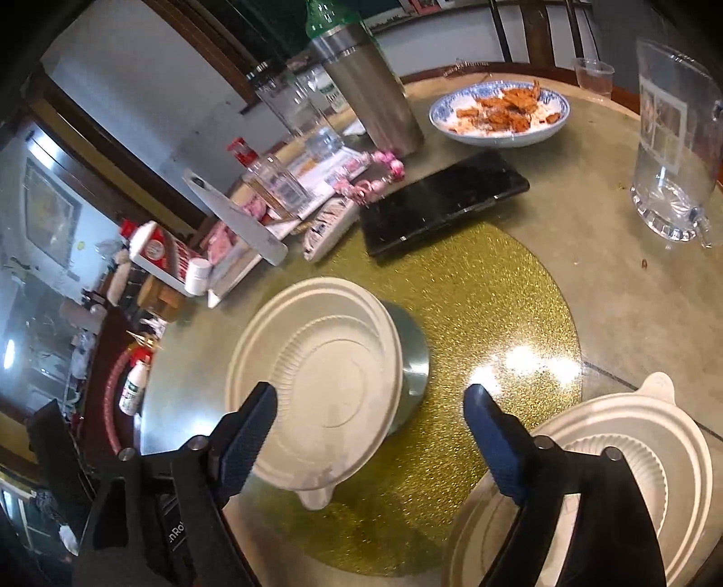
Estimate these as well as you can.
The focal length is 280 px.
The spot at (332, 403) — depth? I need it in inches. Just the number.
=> 8.1
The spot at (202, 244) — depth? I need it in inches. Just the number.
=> 19.4
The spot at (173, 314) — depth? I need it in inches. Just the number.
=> 16.4
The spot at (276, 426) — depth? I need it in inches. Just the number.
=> 7.9
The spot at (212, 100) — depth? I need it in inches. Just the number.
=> 39.9
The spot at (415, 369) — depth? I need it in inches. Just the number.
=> 7.4
